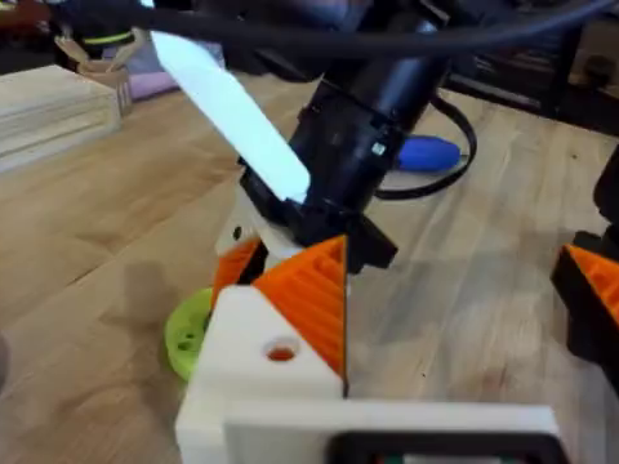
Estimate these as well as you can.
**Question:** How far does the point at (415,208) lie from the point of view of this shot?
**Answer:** 540 mm

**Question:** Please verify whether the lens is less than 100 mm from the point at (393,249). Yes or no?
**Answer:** no

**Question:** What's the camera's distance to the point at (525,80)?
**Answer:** 1604 mm

